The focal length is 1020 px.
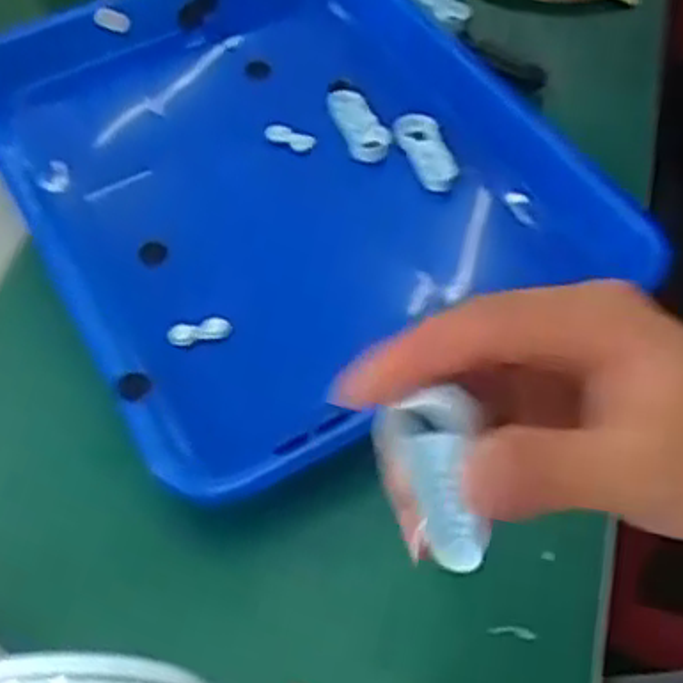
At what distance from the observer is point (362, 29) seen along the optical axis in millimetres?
572

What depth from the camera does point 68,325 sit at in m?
0.436

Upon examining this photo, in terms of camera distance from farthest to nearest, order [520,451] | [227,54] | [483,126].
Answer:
1. [227,54]
2. [483,126]
3. [520,451]

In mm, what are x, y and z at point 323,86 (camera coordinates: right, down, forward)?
(-10, -140, 559)

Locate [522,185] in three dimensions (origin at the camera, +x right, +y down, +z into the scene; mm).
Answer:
(88, -76, 499)

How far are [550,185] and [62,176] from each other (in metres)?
0.242

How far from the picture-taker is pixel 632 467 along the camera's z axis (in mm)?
255

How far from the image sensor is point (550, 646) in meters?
0.433

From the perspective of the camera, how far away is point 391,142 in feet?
1.728

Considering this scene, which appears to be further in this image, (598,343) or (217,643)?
(217,643)

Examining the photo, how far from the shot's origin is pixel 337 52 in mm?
580

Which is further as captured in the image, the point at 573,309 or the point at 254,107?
the point at 254,107

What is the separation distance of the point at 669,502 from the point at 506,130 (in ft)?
0.938

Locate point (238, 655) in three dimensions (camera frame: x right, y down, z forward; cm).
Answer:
(-4.5, 13.8, 45.0)

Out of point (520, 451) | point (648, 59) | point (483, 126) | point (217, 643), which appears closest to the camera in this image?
point (520, 451)

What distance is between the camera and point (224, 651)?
450 mm

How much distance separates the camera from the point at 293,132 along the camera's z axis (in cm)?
53.1

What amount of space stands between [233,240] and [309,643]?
7.50 inches

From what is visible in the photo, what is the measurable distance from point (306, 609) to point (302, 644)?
0.016 m

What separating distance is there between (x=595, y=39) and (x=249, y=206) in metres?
0.253

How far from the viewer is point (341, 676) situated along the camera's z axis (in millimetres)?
446

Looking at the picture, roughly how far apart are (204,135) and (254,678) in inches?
10.61
